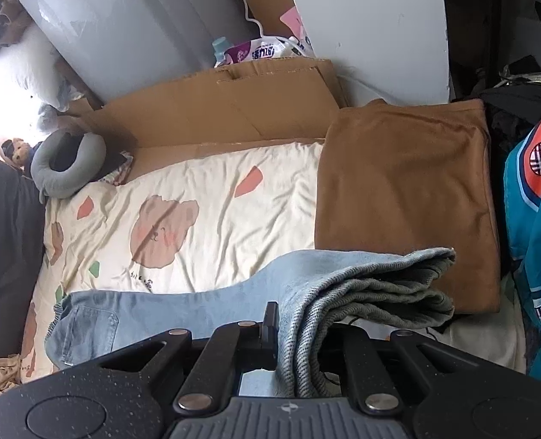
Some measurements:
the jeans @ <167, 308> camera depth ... 61 centimeters
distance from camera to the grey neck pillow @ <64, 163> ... 94 centimeters
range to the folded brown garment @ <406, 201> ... 43 centimeters
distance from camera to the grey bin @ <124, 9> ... 60 centimeters
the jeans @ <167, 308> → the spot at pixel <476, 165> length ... 64 centimeters
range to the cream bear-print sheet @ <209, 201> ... 74 centimeters
